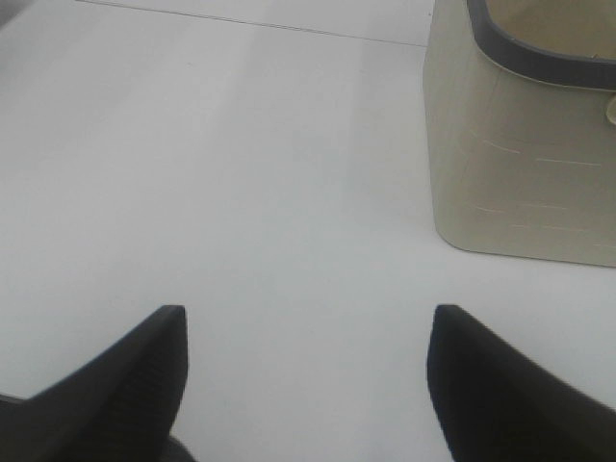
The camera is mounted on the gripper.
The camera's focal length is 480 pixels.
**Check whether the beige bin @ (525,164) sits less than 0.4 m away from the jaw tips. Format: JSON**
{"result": true}

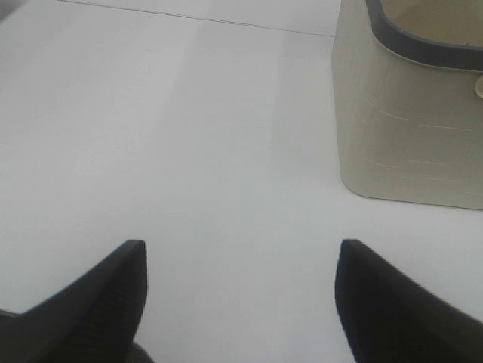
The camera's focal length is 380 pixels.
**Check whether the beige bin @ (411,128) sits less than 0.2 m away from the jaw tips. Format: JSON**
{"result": false}

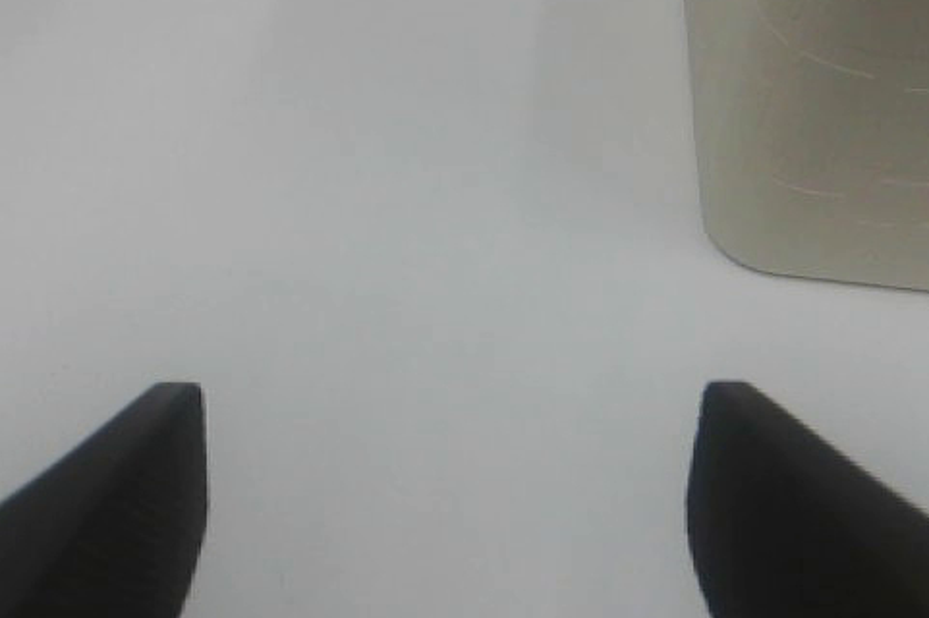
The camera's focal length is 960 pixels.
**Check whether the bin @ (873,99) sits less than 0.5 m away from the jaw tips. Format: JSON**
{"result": true}

